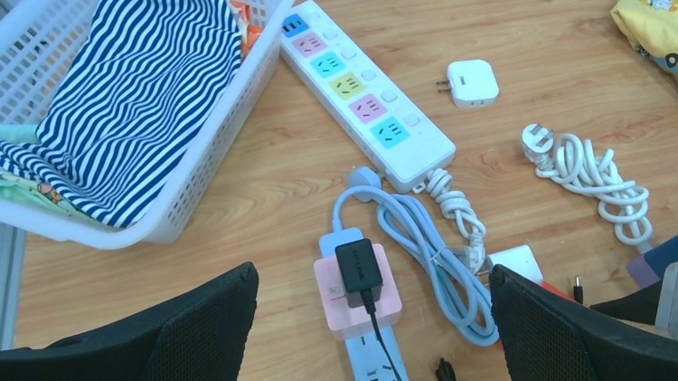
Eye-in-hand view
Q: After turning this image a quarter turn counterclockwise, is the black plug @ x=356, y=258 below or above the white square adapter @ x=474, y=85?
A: below
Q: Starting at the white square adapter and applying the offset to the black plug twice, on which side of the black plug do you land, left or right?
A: left
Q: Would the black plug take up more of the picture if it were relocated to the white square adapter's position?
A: no
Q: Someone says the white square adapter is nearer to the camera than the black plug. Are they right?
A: no
